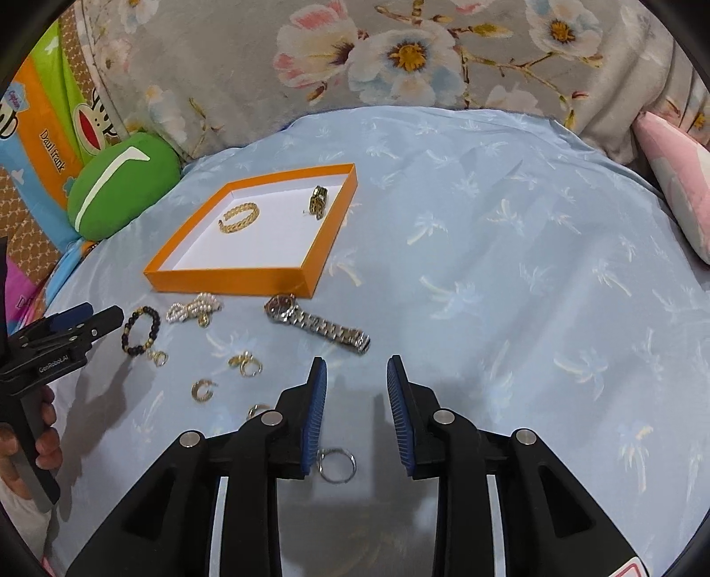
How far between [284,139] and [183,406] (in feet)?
1.666

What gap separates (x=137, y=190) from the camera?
472 mm

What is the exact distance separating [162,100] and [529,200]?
30.61 inches

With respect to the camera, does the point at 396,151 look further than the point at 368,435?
Yes

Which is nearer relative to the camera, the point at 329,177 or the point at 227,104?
the point at 329,177

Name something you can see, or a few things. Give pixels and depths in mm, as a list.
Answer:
- watch [317,323]: 192 mm

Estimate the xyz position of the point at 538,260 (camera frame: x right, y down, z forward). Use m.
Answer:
(0.163, -0.034, 0.206)

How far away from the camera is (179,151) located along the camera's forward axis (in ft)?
1.798

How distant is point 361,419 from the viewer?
145 mm

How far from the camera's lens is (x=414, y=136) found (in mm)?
383

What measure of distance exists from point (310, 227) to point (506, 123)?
42.9 cm

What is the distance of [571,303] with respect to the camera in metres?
0.166

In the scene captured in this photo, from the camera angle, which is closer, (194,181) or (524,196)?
(524,196)

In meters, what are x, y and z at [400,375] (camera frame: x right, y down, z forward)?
(0.017, 0.030, 0.103)

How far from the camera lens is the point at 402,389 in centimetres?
9.4

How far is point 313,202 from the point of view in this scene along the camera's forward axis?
301 mm

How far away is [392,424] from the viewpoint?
14.1cm

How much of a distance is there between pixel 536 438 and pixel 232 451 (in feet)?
0.297
